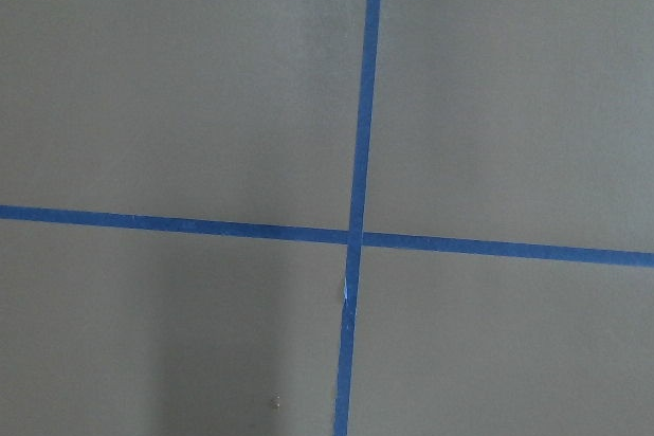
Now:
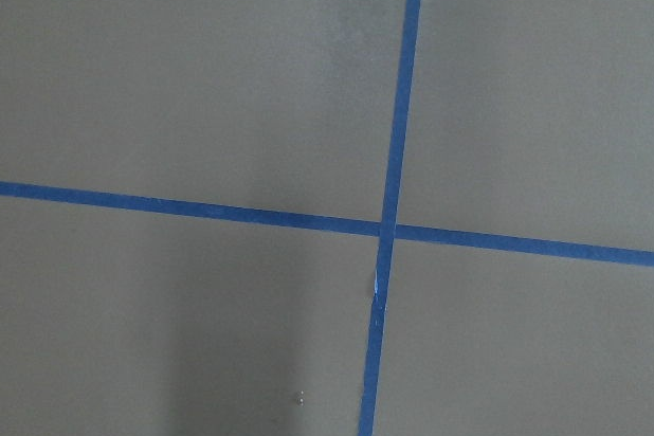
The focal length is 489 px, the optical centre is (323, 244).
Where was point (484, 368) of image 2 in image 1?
[451, 367]
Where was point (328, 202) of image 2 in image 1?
[297, 213]
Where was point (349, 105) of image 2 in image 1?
[314, 119]
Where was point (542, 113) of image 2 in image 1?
[498, 121]
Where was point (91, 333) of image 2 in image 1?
[71, 348]
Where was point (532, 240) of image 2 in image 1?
[493, 243]
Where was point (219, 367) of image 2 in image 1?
[197, 376]
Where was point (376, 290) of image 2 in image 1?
[346, 296]
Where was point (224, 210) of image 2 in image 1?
[197, 223]
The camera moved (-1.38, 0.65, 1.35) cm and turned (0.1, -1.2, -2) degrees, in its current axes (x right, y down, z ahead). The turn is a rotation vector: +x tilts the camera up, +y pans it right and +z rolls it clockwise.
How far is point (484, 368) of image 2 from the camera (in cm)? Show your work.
In image 1: (451, 367)
Lens distortion: small
Without the rotation = (451, 367) rotated by (-0.1, 1.2, 2) degrees = (458, 373)
Disparity in x = 458 − 484 = -26 px
Pixels from centre = 458 − 323 = 135 px
Depth = (focal length × move right − pixels from centre × move ahead) / disparity = (489 × (-1.38) − 135 × 1.35) / (-26) = (-674.82 − 182.25) / (-26) = -857.07 / (-26) = 33.0 cm
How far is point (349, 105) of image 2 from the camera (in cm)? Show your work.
In image 1: (314, 119)
Lens distortion: small
Without the rotation = (314, 119) rotated by (-0.1, 1.2, 2) degrees = (329, 120)
Disparity in x = 329 − 349 = -20 px
Pixels from centre = 329 − 323 = 6 px
Depth = (focal length × move right − pixels from centre × move ahead) / disparity = (489 × (-1.38) − 6 × 1.35) / (-20) = (-674.82 − 8.1) / (-20) = -682.92 / (-20) = 34.1 cm
